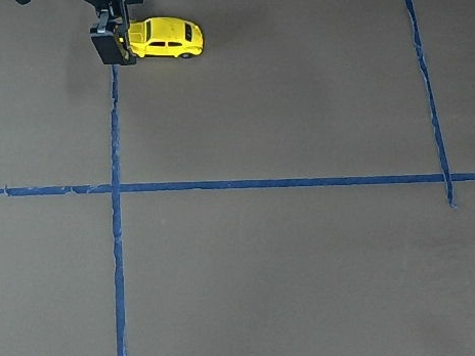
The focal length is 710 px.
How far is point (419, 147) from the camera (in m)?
0.875
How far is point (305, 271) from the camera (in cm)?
80.5
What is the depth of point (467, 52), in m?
0.931
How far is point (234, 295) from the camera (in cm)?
78.7
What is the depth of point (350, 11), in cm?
95.2
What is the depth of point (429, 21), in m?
0.952
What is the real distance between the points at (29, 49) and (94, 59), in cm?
8.6
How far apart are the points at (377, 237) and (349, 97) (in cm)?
18.0
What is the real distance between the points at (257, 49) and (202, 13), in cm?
8.7
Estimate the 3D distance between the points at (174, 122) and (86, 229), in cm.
17.0
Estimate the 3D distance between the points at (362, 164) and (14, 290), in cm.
43.3
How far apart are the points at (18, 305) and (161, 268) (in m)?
0.162
